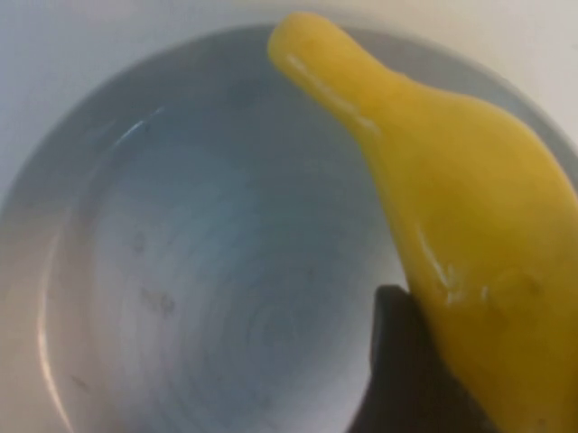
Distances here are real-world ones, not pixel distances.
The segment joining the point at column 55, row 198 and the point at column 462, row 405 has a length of 134 mm.
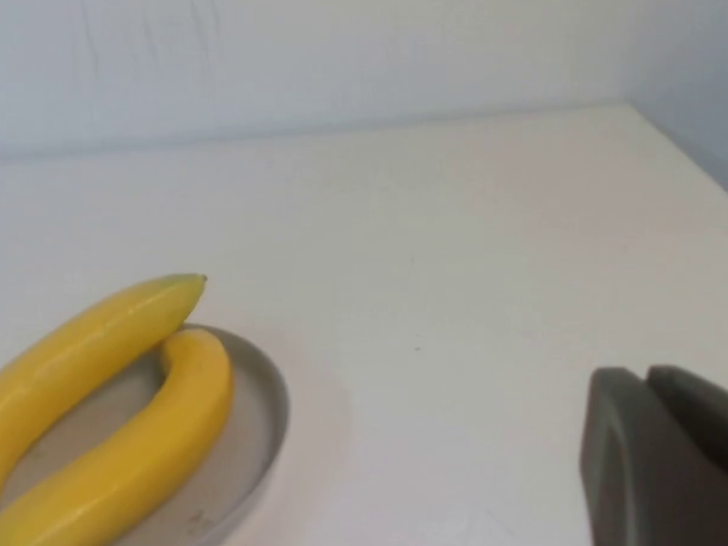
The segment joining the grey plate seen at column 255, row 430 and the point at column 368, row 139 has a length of 388 mm.
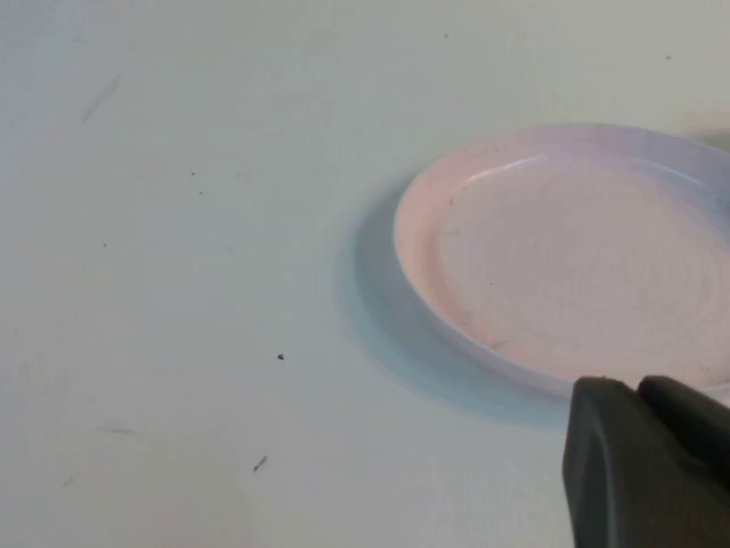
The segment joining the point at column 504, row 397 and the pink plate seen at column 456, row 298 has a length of 55 mm.
